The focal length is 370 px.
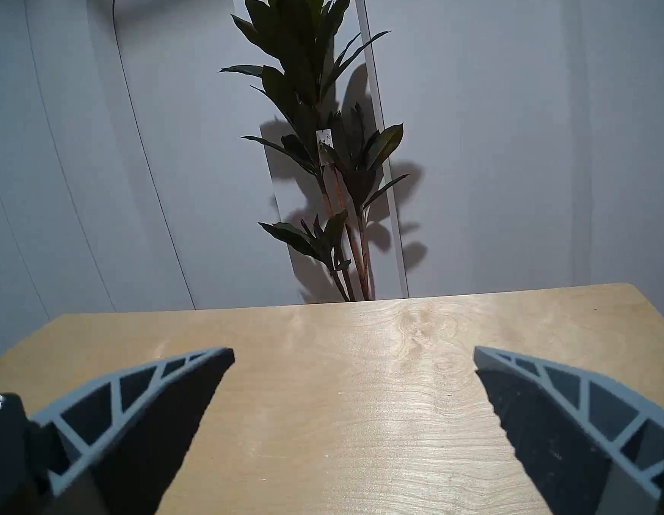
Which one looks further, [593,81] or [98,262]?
[98,262]

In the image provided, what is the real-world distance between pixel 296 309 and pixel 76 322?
1.798 feet

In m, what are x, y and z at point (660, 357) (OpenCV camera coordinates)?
(0.361, 0.113, 0.343)

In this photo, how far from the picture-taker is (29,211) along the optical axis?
1.705m

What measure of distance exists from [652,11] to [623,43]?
0.175m

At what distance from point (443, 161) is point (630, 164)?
0.738 metres

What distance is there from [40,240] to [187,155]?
0.873m

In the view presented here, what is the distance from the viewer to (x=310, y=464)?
0.345 m

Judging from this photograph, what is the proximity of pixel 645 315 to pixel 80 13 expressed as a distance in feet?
7.736

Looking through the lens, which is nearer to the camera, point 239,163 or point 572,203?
point 572,203

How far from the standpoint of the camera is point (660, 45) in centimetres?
102.6

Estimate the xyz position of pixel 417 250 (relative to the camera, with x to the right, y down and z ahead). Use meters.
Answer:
(0.410, -0.035, 1.766)

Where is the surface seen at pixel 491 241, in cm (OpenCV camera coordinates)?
(73.5, -7.1, 165.1)

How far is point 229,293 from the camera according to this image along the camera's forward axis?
2142 millimetres

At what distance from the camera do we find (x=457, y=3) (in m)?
1.336

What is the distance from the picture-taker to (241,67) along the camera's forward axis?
4.122 feet

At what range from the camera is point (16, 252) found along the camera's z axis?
1.639 m

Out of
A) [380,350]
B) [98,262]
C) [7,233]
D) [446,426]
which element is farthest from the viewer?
[98,262]

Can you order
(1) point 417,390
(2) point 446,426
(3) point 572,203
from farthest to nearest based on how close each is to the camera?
(3) point 572,203
(1) point 417,390
(2) point 446,426

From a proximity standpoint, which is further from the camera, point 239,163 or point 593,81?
point 239,163

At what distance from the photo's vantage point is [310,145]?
51.72 inches

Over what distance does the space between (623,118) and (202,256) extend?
2093 mm

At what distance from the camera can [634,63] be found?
1.083 metres
